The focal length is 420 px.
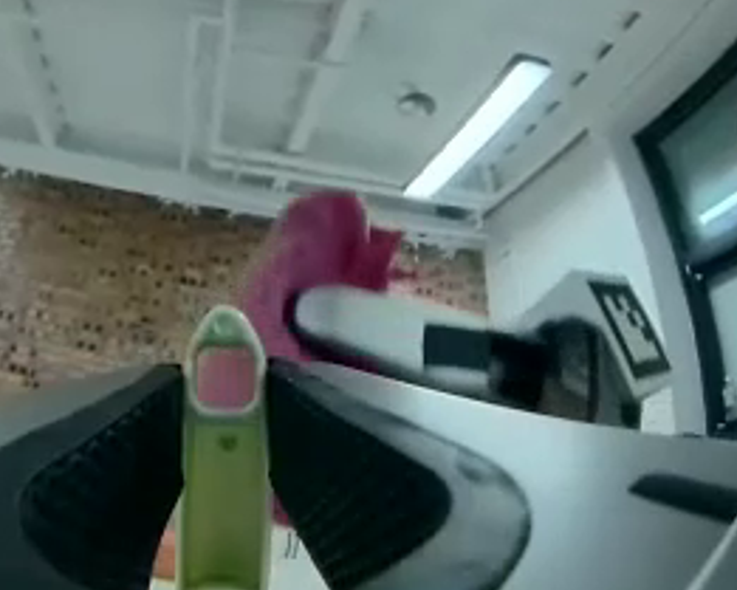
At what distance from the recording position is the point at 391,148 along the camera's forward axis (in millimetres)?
2950

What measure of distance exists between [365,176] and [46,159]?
7.585 ft

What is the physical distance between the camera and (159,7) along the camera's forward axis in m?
1.626

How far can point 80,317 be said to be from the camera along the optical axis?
7.479 ft

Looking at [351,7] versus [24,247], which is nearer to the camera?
[351,7]

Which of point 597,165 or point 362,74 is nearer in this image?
point 362,74

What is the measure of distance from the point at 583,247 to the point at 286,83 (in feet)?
6.668

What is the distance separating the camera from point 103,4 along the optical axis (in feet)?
5.050

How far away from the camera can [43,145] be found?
7.756ft

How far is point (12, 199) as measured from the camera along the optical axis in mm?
2215

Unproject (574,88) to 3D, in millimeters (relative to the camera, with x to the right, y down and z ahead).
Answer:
(1338, -1151, 2488)

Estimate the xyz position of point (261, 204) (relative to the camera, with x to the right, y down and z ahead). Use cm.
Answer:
(-72.3, -60.8, 287.8)

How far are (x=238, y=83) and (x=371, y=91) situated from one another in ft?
2.640

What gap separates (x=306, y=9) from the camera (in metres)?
1.781

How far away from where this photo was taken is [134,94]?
2223mm

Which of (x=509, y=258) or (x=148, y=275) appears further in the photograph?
(x=509, y=258)

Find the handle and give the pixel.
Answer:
(218, 560)

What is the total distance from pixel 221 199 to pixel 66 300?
1254mm
